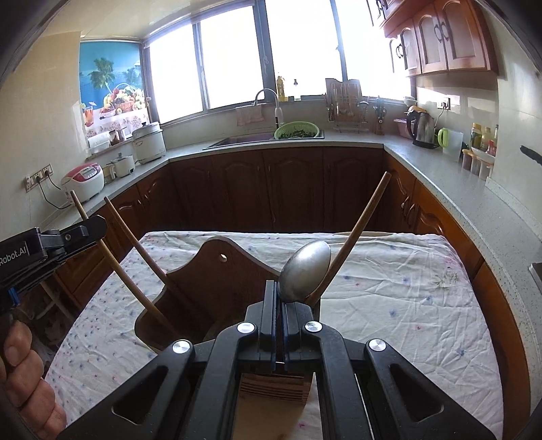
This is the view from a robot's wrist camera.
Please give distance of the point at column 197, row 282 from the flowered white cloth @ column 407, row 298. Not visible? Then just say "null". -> My estimate is 0.300 metres.
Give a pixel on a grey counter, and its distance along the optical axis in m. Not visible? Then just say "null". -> column 440, row 162, 0.680 metres
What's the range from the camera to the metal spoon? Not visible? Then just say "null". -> That's 0.094 metres.
